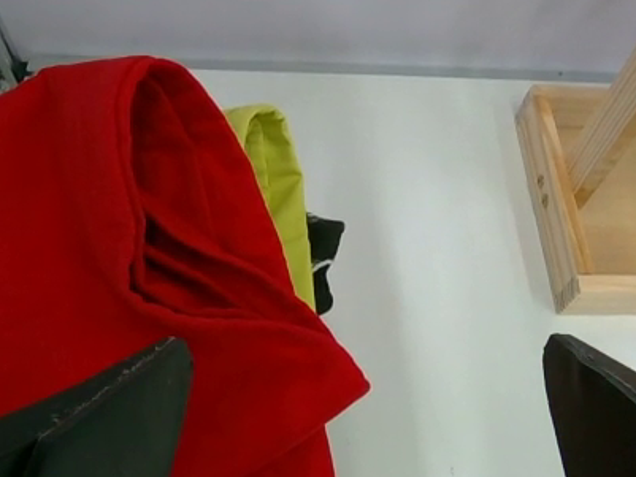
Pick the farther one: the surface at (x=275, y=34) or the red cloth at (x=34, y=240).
That's the surface at (x=275, y=34).
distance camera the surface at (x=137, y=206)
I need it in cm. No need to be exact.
24 cm from the camera.
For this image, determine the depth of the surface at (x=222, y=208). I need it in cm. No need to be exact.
I'd estimate 29 cm.
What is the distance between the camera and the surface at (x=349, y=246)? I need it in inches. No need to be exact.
It's roughly 23 in from the lens.
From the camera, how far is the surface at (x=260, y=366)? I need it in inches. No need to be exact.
10 in from the camera.
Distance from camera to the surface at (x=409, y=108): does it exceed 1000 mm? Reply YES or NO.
NO
